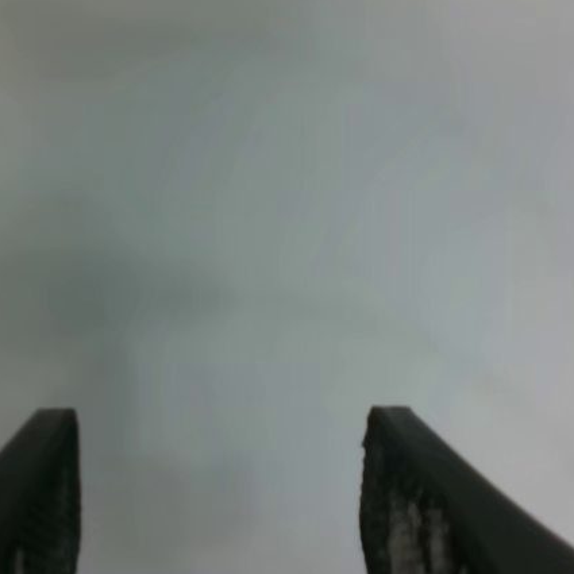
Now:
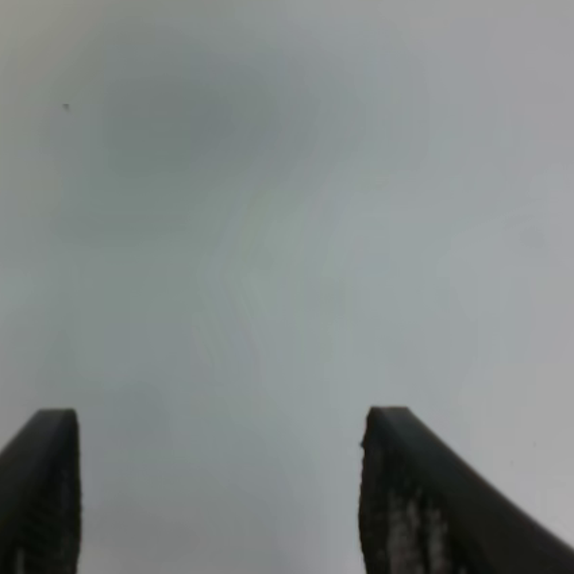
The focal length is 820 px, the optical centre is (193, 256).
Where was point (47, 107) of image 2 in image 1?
out of view
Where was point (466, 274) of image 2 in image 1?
[547, 345]
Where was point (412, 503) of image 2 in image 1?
on the gripper
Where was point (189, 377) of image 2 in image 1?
[199, 534]
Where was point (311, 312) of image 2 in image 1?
[347, 424]
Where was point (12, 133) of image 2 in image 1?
out of view
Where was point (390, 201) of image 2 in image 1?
[436, 253]
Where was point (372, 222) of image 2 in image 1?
[413, 285]
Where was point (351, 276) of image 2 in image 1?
[395, 366]
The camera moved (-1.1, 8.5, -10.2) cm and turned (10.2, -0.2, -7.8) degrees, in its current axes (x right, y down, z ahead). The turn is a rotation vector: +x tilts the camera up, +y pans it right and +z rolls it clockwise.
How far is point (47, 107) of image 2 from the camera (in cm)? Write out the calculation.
In image 1: out of view, so can't triangulate
Estimated depth ≈ 40.1 cm
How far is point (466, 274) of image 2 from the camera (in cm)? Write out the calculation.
In image 1: (547, 345)
Lens distortion: small
With the camera's turn undone = (547, 345) rotated by (-10.2, 0.2, 7.8) degrees = (539, 548)
Disparity in y = 548 - 274 = 274 px
Pixels from centre = 548 - 256 = 292 px
Depth = (focal length · move down - pixels from centre · move ahead) / disparity = (820 · 8.5 - 292 · (-10.2)) / 274 = (6970 - (-2978.4)) / 274 = 9948.4 / 274 = 36.3 cm
